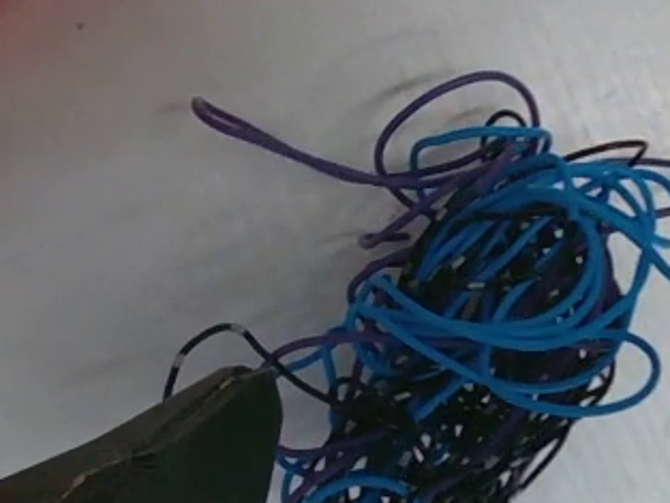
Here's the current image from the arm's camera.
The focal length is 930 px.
the spot at x=343, y=330 distance from lens (centimetres) = 21
range to the spot at x=7, y=446 (centimetres) = 21
the spot at x=536, y=315 observed depth (centimetres) = 18
Distance (the spot at x=7, y=446, the spot at x=157, y=1) (centimetres) = 10
camera-to-spot at x=448, y=501 distance (centimetres) = 20
